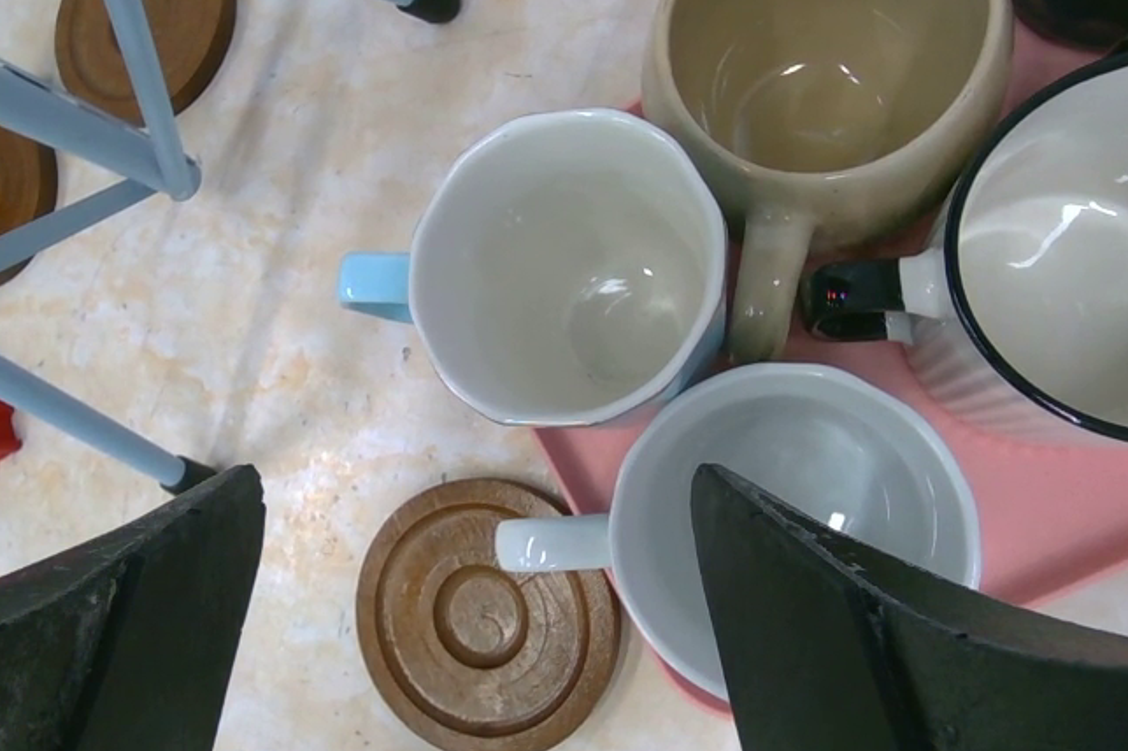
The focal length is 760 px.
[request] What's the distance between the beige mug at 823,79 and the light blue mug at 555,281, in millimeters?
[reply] distance from the beige mug at 823,79 to the light blue mug at 555,281 is roughly 118 mm
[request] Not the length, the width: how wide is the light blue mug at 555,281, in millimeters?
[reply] The width across the light blue mug at 555,281 works out to 81 mm.
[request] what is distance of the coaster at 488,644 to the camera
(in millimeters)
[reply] In camera coordinates, the coaster at 488,644 has a depth of 302 mm.
